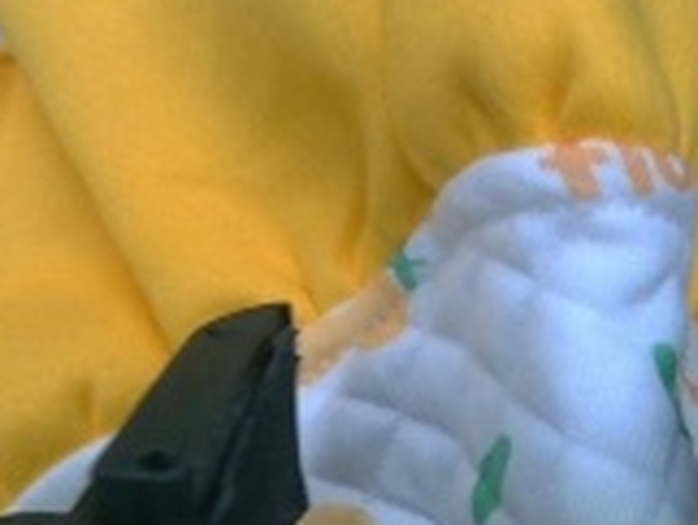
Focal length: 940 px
Query: What distance separates the surface at (617, 518) from the camera, in cm?
Result: 7.0
Query: Please report the distance between the lens and the surface at (587, 518). (in cm)
Result: 7.2
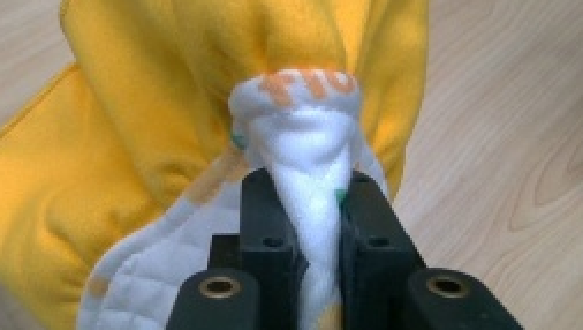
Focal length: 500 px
Query: What distance separates the surface at (139, 208) from the camera, in cm?
Result: 13.9
Query: Please report the distance between the lens and the surface at (28, 289). (in cm)
Result: 14.6
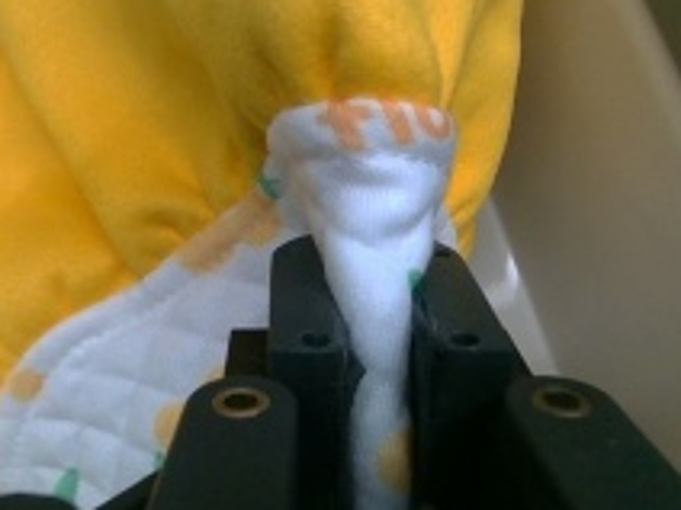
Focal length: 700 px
Query: What distance separates the surface at (120, 364) from the camera, in cm?
Result: 11.0
Query: Please report the distance between the lens and the surface at (518, 447). (in cm)
Result: 7.0
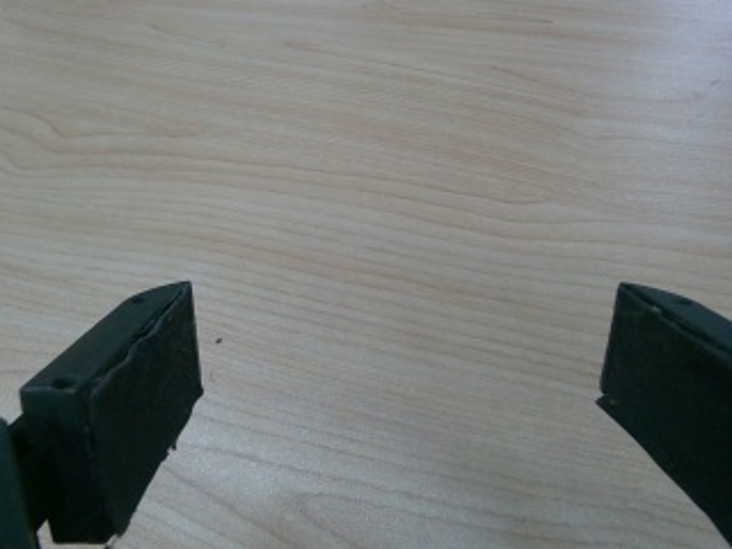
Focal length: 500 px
Query: What distance separates the surface at (492, 252) from the camera, in cm?
Result: 17.9
Query: Please report the distance between the lens and the surface at (682, 289). (in cm)
Result: 16.6
